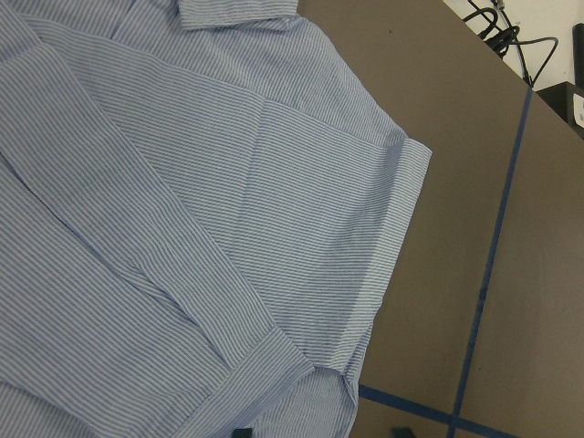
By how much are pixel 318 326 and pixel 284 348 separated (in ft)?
0.105

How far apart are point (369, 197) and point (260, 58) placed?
145 millimetres

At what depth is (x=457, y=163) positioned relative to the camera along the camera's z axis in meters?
0.445

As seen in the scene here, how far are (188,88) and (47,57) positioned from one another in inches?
3.41

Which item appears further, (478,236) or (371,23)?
(478,236)

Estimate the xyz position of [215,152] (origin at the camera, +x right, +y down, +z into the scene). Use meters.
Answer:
(-0.055, -0.049, 0.306)

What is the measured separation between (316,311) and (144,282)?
0.426 ft

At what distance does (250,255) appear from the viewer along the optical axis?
1.021ft

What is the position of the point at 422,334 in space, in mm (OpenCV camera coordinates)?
(123, 107, 402)

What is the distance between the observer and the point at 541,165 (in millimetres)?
524

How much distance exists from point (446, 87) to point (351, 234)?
0.210 m

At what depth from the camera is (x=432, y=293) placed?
0.413 metres

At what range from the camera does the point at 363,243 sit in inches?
13.68

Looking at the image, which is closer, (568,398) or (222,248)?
(222,248)

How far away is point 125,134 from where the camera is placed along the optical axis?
0.275 m

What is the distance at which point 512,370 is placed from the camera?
0.466 m

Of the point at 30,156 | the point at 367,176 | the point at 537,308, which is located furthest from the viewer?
the point at 537,308

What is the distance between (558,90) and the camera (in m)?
0.648

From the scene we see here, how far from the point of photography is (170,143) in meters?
0.290

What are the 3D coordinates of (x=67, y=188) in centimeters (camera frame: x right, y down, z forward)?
(-13.5, -2.0, 25.5)

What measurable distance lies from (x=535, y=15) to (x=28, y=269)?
845 millimetres

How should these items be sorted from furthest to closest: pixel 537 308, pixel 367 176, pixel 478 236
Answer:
pixel 537 308, pixel 478 236, pixel 367 176

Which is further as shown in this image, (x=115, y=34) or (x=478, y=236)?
(x=478, y=236)
